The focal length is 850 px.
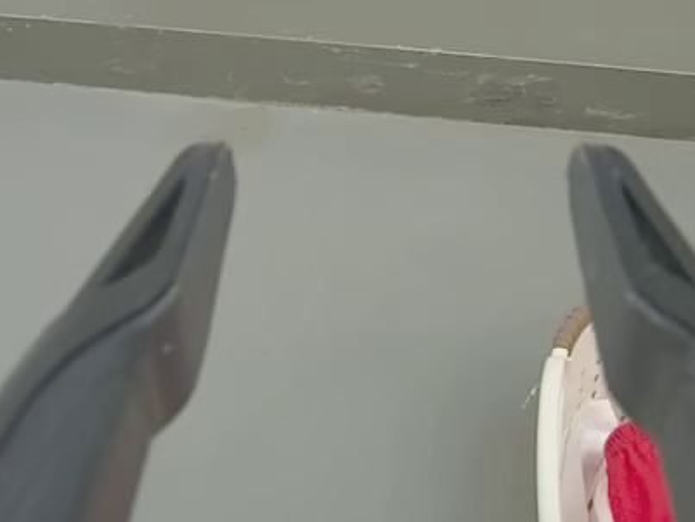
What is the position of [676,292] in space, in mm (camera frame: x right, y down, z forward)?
(33, 3, 87)

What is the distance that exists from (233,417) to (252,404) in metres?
0.015

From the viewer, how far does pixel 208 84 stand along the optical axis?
0.808 m

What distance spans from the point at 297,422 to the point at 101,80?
1.387ft

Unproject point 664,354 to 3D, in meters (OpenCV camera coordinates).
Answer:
(0.031, 0.009, 0.085)

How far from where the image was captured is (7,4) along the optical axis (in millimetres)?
804

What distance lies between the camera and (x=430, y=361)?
0.623 metres

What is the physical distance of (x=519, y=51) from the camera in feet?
2.426

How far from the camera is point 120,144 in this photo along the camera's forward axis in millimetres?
782

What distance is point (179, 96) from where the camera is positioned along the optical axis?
82.4 centimetres

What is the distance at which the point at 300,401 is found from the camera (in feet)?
1.990

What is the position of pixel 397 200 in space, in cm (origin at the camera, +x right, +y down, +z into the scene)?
(4.3, -5.3, 72.7)

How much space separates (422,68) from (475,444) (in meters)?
0.341

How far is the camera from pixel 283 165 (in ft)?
2.483

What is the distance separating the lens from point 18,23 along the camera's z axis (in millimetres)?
795
